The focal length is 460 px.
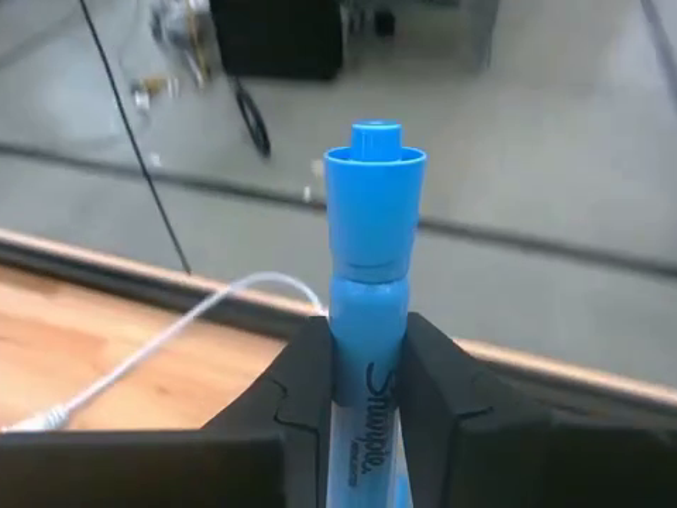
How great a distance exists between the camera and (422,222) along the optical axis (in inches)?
66.71

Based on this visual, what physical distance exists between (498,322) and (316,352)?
4.681 ft

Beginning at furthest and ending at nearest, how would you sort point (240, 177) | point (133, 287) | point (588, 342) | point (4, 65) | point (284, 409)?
point (4, 65), point (240, 177), point (588, 342), point (133, 287), point (284, 409)

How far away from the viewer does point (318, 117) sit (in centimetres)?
215.3

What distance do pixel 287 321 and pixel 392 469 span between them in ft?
0.83

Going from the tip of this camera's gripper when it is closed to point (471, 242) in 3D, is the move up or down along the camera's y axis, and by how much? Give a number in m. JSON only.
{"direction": "up", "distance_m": 0.061}

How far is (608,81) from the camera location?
2.37 meters

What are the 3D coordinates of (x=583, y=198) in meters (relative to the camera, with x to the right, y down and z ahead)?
(0.927, -0.211, 1.780)

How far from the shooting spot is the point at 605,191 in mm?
1812

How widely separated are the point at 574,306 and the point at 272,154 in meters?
1.28

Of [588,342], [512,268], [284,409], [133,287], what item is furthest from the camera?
[512,268]

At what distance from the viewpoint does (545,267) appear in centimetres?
155.8

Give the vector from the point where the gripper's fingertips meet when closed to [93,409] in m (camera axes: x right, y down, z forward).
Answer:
(-0.181, 0.093, 0.209)

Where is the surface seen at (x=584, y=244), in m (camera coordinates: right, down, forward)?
(0.847, -0.031, 1.617)

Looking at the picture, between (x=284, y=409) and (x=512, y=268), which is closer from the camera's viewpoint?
(x=284, y=409)

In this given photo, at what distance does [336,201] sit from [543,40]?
3.11 metres

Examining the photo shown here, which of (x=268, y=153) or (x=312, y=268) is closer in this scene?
(x=312, y=268)

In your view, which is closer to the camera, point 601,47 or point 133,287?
point 133,287

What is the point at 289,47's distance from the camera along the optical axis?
2232 millimetres

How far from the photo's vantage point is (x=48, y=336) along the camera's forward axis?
0.36 meters

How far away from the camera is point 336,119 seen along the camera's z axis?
214.2cm

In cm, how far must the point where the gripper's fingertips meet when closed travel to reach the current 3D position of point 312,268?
143.3

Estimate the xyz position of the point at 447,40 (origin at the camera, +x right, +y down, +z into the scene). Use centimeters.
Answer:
(63.5, -124.9, 270.5)

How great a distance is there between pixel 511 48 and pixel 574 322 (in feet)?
6.07

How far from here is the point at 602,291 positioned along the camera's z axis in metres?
1.48

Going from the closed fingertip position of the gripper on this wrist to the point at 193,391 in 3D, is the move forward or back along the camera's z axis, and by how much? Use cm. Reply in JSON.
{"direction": "forward", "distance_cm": 22.0}

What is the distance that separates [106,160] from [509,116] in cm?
184.6
